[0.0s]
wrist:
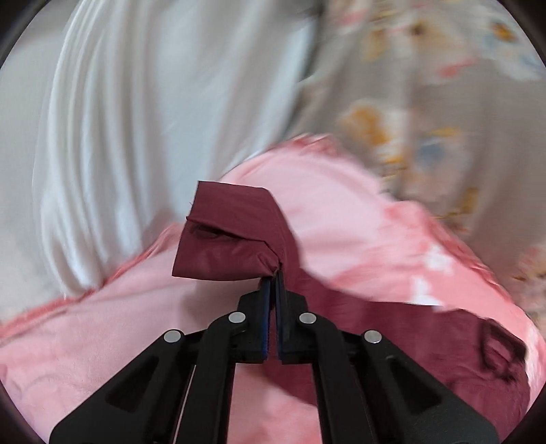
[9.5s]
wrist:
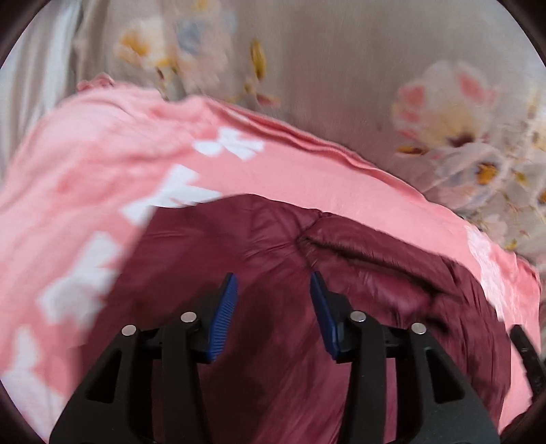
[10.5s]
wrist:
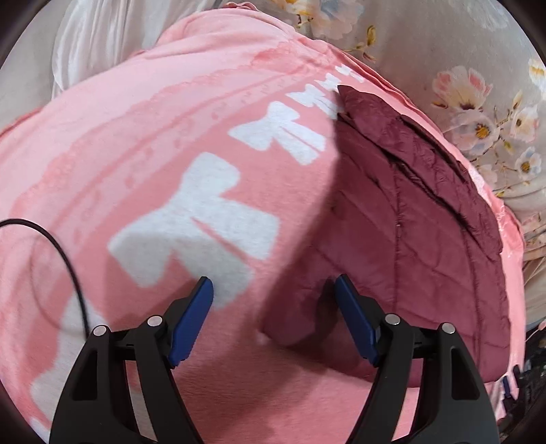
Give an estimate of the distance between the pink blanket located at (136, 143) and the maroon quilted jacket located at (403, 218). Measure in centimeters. 26.8 cm
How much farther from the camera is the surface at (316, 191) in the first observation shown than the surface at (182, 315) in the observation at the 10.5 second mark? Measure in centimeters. 27.5 cm
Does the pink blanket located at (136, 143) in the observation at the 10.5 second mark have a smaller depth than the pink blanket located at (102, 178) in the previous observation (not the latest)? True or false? true
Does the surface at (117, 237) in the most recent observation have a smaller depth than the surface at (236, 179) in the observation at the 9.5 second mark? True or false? true
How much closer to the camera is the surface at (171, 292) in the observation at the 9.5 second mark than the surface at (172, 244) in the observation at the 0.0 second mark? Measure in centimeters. 15.6 cm
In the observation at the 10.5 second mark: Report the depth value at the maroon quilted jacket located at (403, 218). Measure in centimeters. 18.4 cm
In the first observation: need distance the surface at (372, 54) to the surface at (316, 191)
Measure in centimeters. 30.7 cm
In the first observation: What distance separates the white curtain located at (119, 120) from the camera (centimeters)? 16.1 cm
